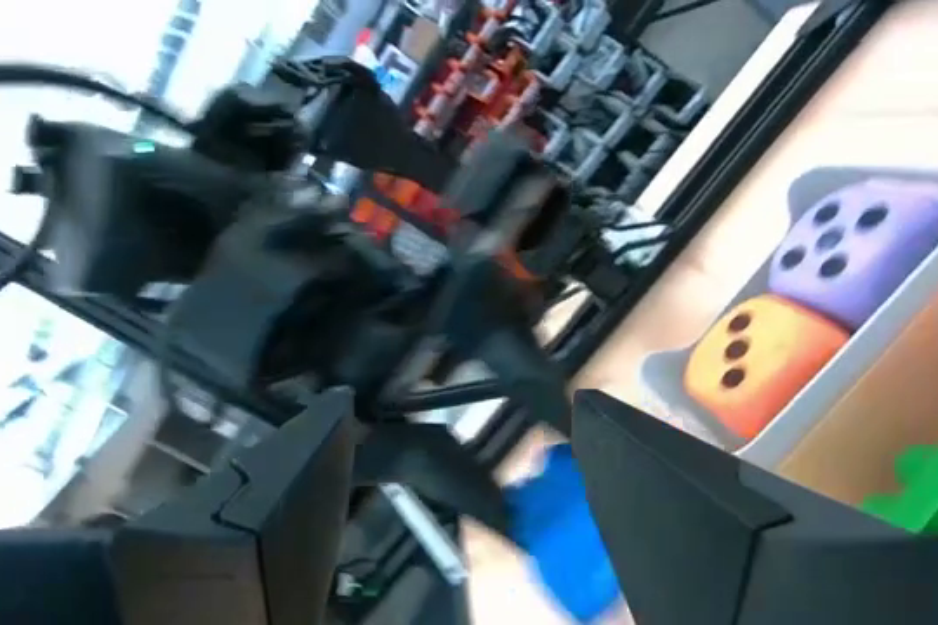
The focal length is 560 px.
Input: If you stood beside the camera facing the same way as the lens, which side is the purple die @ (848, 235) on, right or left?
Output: right
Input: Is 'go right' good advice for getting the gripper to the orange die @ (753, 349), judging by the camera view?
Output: yes
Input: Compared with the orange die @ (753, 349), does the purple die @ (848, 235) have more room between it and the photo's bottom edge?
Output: yes
